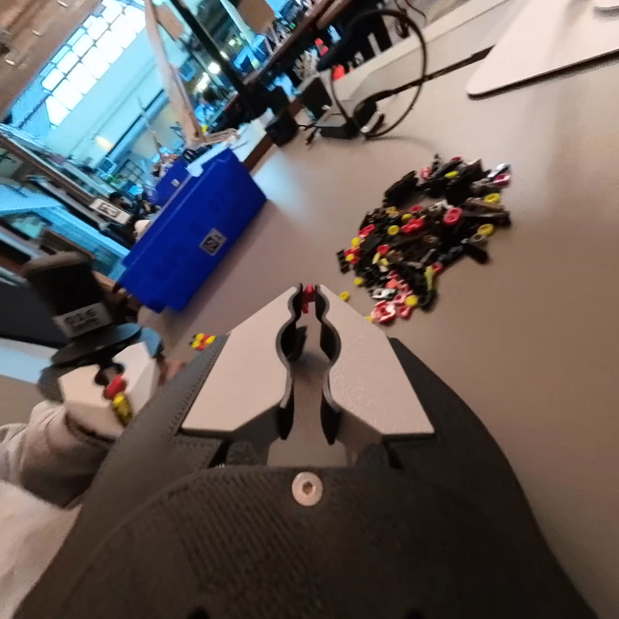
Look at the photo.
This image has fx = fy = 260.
<question>how far away is the surface at column 584, row 545 from the camera in this shot
Measure in mm.</question>
<answer>The z-distance from the camera to the surface at column 584, row 545 is 85 millimetres.</answer>
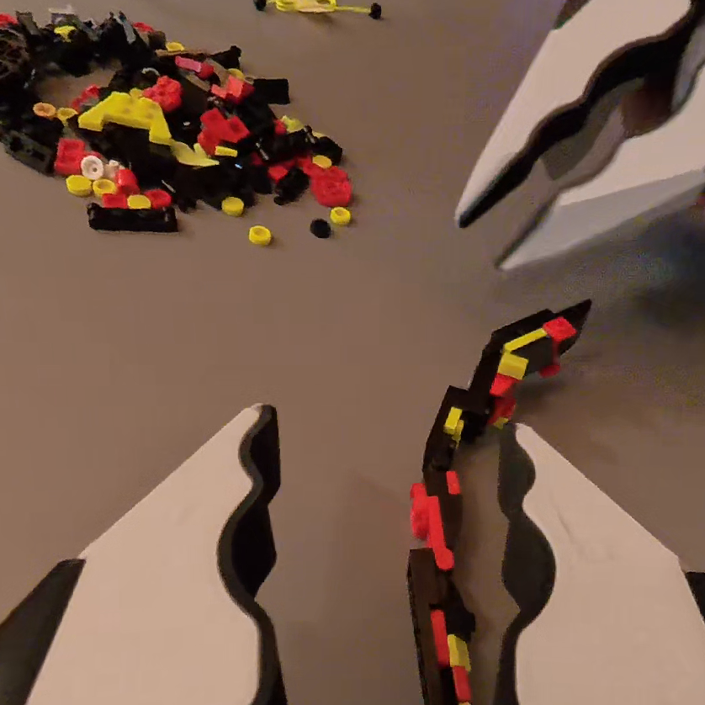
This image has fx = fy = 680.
<question>how far away is the surface at column 638, row 34 from the camera in this shot
Measure in mm.</question>
<answer>The z-distance from the camera to the surface at column 638, row 34 is 225 millimetres.</answer>
